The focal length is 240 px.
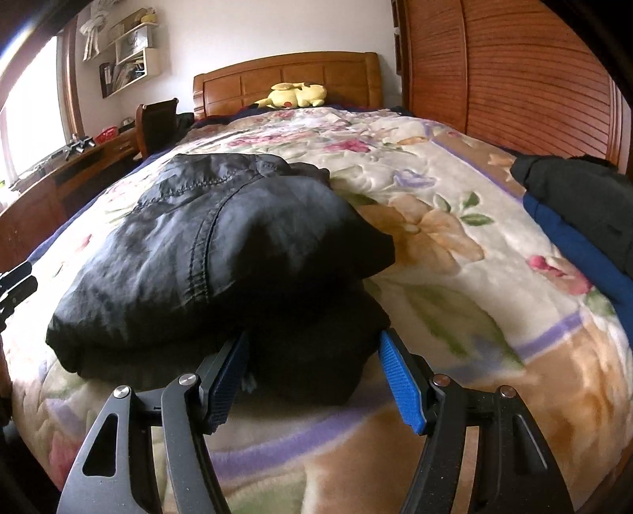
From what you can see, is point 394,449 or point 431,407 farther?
point 394,449

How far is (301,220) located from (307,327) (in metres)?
0.049

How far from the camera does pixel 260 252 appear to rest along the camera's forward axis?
0.333ft

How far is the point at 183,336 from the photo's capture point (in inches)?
4.07

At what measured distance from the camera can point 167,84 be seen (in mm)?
1300

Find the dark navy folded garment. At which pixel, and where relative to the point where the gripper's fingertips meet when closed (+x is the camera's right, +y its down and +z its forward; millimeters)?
(222, 253), offset (-42, -44, -28)

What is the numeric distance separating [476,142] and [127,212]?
2.735ft

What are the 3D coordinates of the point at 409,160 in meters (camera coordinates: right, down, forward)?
(0.199, -0.229, 0.450)

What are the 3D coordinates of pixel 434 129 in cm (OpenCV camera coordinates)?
(33.2, -38.9, 53.7)

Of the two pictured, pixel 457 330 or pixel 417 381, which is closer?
pixel 417 381

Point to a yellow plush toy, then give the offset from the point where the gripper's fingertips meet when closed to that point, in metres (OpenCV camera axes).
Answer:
(297, 94), offset (-0.115, -1.147, 1.128)

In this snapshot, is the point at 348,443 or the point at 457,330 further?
the point at 457,330

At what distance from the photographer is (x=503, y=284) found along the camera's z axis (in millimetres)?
173

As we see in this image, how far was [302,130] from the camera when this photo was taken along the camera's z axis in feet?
2.966

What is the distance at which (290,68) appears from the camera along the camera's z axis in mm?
1296

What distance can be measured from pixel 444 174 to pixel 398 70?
1.671 metres

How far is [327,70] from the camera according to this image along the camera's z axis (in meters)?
1.306

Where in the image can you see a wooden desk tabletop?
(79, 157)

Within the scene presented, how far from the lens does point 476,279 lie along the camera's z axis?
18.4cm

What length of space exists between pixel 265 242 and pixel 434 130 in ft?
2.199
